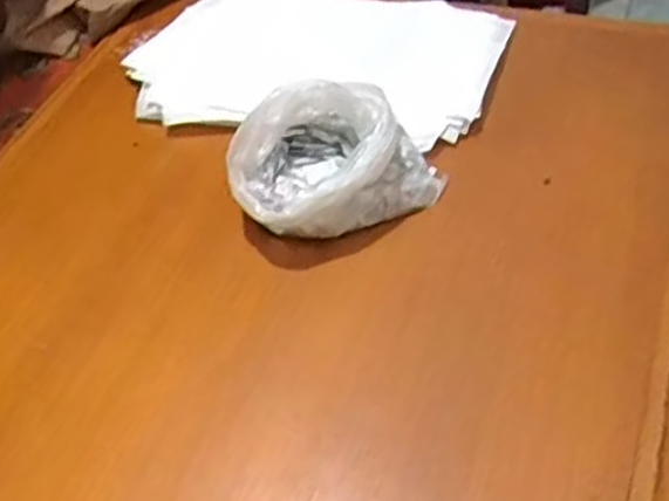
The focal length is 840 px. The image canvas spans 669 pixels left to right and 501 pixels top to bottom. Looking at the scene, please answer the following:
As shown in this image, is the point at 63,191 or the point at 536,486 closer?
the point at 536,486

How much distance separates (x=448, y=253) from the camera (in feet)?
2.70

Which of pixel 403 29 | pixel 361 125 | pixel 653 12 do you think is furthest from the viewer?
pixel 653 12

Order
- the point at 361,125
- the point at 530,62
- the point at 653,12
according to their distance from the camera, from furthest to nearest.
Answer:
1. the point at 653,12
2. the point at 530,62
3. the point at 361,125

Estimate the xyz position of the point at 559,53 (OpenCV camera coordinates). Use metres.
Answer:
(0.268, -0.235, 1.015)

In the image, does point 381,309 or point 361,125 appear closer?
point 381,309

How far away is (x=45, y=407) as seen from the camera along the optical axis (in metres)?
0.75

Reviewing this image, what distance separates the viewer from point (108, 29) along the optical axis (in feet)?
3.87

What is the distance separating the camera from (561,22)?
1.05 m

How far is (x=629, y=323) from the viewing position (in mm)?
769

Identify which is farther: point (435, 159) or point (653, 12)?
point (653, 12)

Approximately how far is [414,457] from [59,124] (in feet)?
2.04

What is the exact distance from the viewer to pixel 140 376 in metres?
0.76

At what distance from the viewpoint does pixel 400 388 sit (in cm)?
70.8

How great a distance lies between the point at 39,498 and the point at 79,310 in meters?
0.20

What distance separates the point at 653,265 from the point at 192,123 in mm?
521

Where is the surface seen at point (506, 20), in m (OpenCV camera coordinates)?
(0.212, -0.284, 1.049)

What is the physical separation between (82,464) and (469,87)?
664mm

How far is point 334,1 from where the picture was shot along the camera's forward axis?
1126 millimetres

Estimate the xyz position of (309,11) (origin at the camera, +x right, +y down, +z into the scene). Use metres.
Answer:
(-0.034, -0.327, 1.148)

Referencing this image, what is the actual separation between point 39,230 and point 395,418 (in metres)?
0.45

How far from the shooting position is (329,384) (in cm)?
71.2

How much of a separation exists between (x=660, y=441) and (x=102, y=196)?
60.4cm
